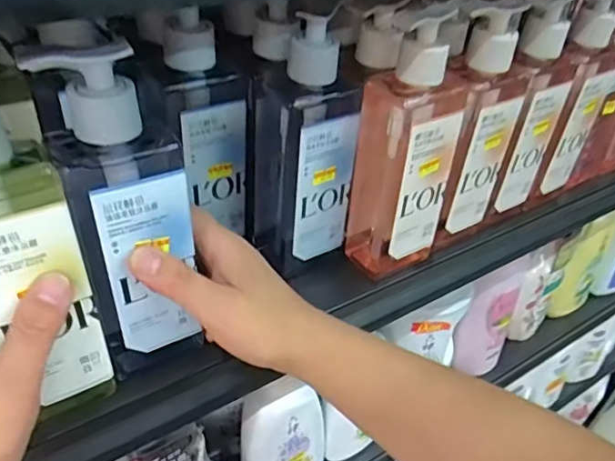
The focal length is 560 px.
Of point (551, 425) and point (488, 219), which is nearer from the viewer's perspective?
point (551, 425)

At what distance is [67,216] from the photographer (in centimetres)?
31.5

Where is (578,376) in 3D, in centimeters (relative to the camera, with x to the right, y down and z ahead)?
(61.0, 32.9, 122.3)

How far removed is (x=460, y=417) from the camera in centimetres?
36.0

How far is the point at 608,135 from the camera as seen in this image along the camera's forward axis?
2.064 ft

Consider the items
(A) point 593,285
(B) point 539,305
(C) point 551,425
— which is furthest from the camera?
(A) point 593,285

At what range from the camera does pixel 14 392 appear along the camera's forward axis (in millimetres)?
298

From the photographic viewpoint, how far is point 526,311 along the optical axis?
2.748 feet

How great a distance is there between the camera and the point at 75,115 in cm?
31.8

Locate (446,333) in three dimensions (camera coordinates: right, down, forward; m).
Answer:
(0.176, 0.130, 0.701)

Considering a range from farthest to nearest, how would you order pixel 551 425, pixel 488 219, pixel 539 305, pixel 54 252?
pixel 539 305 → pixel 488 219 → pixel 551 425 → pixel 54 252

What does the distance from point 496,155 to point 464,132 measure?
0.062m

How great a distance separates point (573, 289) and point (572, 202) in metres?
0.312

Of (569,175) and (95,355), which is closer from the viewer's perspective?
(95,355)

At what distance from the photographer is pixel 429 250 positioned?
51.9cm

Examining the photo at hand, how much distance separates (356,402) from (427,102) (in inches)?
8.85

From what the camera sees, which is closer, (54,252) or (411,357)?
(54,252)

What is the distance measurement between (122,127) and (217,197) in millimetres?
150

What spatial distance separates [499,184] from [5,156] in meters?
0.403

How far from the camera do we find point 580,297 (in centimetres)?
94.9

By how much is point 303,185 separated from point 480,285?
14.72 inches

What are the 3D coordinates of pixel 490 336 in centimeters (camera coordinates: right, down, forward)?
(26.1, 15.1, 78.3)

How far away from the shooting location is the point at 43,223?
0.309 meters
